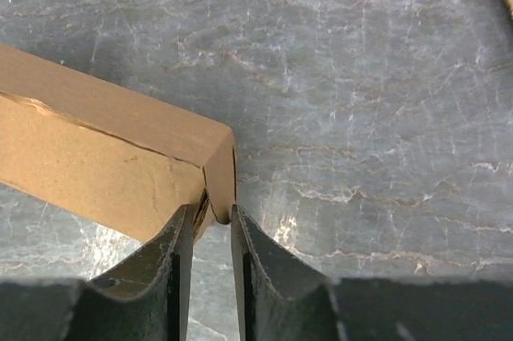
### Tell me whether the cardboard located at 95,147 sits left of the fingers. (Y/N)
Y.

